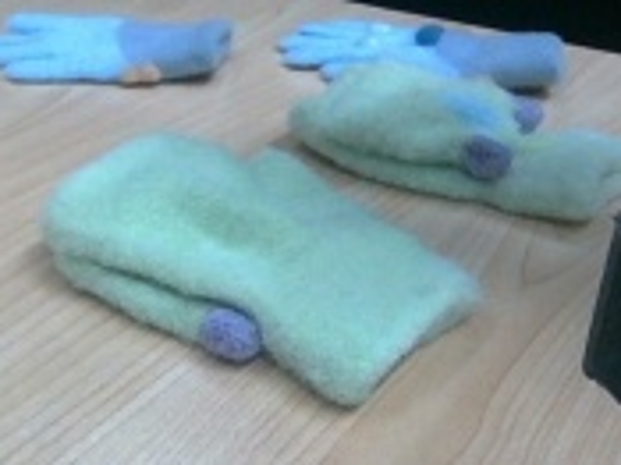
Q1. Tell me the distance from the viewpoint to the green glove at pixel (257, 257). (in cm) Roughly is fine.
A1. About 21cm

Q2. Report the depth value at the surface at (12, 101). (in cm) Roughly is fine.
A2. About 34cm

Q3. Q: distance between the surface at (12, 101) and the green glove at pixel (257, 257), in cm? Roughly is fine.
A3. About 19cm

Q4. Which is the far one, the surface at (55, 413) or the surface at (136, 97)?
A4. The surface at (136, 97)

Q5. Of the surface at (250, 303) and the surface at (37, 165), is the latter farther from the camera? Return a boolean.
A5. True

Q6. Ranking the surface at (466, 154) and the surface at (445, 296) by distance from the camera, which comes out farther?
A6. The surface at (466, 154)

